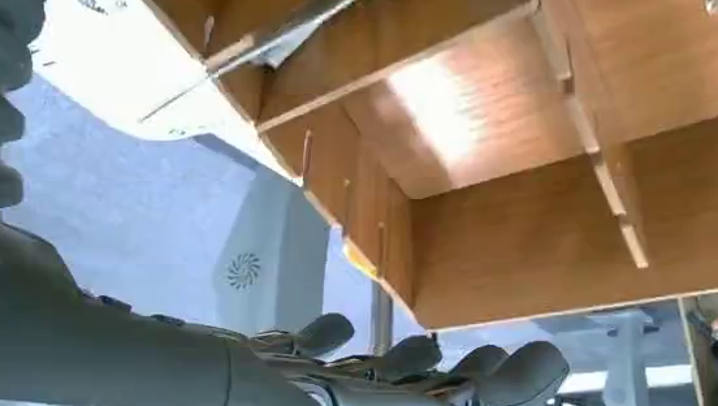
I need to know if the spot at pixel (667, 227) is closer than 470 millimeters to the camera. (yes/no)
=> yes
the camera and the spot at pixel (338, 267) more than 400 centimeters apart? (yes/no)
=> no
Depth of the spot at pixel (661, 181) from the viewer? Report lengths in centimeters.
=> approximately 20.0 centimeters
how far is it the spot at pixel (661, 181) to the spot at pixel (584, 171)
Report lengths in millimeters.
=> approximately 30 millimeters
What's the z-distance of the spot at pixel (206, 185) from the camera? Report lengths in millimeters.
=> approximately 2191 millimeters
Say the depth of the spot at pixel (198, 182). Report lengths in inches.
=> approximately 85.7 inches
